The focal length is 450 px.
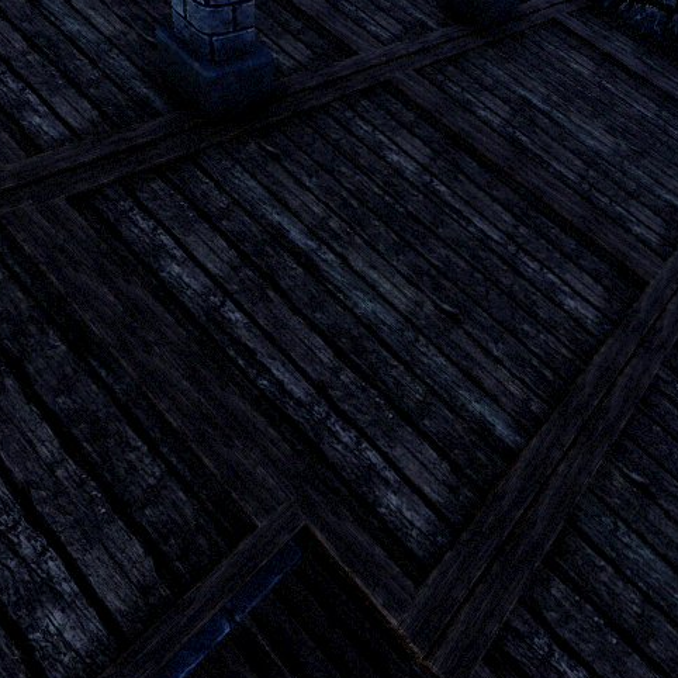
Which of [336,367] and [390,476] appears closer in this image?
[390,476]

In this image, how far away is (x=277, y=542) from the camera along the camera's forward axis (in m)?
1.86

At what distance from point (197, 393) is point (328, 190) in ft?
5.33

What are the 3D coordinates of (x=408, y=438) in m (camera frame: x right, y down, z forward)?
(0.35, 0.49, 2.21)

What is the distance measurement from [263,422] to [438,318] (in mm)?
1179

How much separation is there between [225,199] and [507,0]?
12.8 feet

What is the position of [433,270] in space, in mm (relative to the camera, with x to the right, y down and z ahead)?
(605, -432, 2805)

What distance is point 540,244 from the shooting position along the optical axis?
3.12 meters

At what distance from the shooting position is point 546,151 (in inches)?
147

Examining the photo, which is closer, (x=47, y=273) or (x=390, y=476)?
(x=390, y=476)

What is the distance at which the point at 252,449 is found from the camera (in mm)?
2028

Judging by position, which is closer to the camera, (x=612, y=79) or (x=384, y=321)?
(x=384, y=321)

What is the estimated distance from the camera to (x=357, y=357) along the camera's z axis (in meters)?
2.39

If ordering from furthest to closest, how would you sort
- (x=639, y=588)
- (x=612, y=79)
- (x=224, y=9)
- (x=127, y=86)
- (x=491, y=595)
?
(x=612, y=79) > (x=127, y=86) > (x=224, y=9) > (x=639, y=588) > (x=491, y=595)

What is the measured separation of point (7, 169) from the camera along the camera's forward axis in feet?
8.39

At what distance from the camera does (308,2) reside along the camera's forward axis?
4.14m

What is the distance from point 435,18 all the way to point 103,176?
383cm

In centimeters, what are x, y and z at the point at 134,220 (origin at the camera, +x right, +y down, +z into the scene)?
(-113, -67, 260)

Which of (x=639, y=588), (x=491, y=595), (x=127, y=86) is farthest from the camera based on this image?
(x=127, y=86)

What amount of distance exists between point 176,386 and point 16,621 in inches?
38.1

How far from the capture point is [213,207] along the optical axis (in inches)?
108

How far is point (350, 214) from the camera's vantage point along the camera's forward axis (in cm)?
292

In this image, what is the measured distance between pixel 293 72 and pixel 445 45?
1.70m
